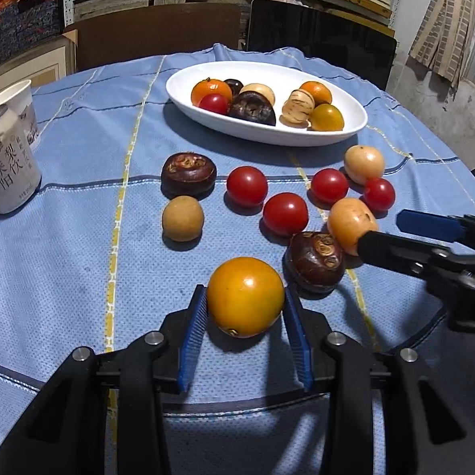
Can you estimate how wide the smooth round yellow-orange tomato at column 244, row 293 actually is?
3.6 centimetres wide.

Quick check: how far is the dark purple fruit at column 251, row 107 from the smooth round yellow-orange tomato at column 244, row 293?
I'd say 17.8 centimetres.

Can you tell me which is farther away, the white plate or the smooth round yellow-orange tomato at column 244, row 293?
The white plate is the farther one.

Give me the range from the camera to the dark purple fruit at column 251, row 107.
It's about 21.0 centimetres away.

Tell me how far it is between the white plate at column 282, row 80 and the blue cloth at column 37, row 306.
It comes to 43.4 centimetres.

